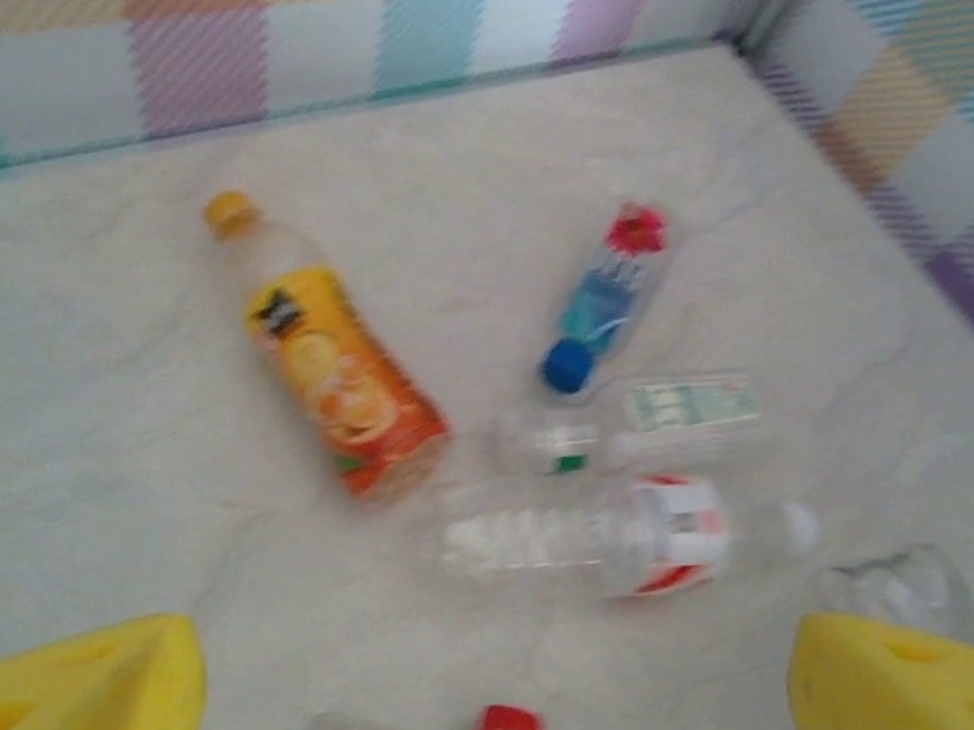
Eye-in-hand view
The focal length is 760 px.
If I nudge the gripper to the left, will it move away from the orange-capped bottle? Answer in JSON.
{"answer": false}

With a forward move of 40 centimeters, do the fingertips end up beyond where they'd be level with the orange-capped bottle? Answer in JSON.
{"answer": true}

